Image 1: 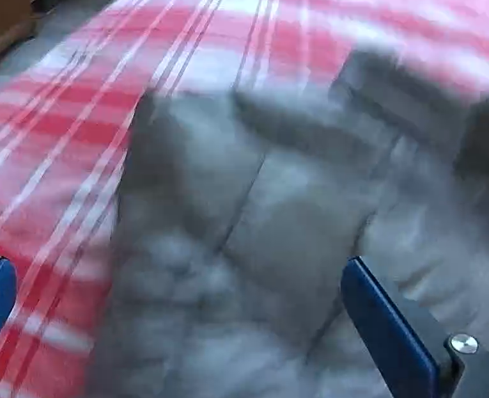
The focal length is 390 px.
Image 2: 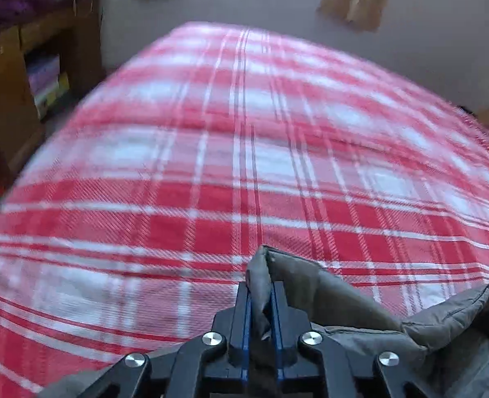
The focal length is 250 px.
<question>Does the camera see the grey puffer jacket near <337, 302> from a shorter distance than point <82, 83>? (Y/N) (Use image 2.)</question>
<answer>Y</answer>
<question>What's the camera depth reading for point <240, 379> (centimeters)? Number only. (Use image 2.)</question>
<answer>6.5</answer>
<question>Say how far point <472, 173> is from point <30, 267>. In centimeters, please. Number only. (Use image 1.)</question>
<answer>29.4</answer>
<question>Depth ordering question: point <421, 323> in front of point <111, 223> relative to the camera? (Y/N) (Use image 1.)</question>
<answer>Y</answer>
